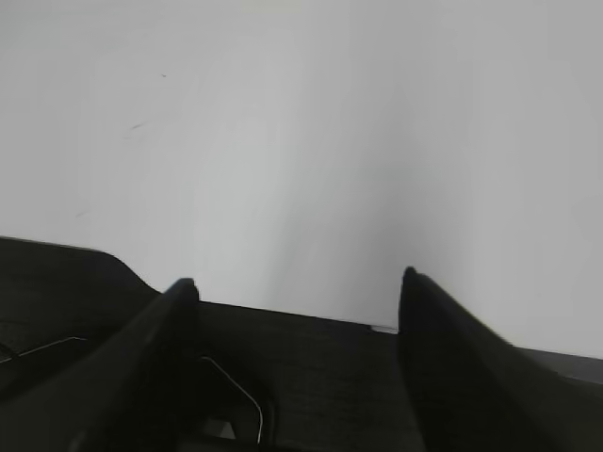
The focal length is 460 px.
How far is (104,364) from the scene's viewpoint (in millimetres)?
79

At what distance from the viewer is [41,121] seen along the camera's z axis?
34.6 cm

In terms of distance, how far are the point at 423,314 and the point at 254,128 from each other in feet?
0.889

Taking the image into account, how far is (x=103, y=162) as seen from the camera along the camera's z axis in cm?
34.0

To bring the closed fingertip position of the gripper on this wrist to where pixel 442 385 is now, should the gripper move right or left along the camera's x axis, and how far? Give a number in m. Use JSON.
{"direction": "right", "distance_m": 0.029}

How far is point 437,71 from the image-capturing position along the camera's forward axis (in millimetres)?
365

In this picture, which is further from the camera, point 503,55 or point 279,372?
point 279,372

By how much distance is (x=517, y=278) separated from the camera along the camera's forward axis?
32.8 cm

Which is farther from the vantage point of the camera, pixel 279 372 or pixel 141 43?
pixel 279 372

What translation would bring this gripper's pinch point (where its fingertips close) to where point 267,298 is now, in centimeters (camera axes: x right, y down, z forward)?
(-2.4, 3.7, 20.0)

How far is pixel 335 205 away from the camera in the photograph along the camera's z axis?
0.338 meters

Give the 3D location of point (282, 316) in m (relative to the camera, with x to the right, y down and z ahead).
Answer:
(-0.016, 0.079, 0.338)

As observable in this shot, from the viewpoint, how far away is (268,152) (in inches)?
13.63

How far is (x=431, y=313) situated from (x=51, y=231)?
0.308 meters

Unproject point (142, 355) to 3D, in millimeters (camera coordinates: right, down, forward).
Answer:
(-28, 26, 82)

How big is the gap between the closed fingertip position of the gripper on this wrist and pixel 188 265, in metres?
0.219

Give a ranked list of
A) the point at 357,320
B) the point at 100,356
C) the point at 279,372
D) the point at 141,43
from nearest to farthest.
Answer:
the point at 100,356 < the point at 357,320 < the point at 141,43 < the point at 279,372

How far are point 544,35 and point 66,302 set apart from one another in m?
0.900

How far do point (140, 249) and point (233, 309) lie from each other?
78 mm

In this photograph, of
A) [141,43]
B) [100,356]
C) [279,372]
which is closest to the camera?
[100,356]

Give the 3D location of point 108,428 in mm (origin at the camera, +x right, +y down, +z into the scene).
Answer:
(-28, 31, 66)

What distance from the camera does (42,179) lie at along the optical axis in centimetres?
33.6

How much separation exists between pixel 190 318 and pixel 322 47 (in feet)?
0.997

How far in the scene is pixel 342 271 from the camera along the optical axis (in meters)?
0.327

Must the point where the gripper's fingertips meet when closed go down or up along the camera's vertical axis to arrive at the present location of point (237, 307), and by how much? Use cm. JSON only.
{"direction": "down", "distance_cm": 4.4}

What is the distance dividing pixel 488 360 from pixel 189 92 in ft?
1.054

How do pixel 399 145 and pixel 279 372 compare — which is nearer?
pixel 399 145
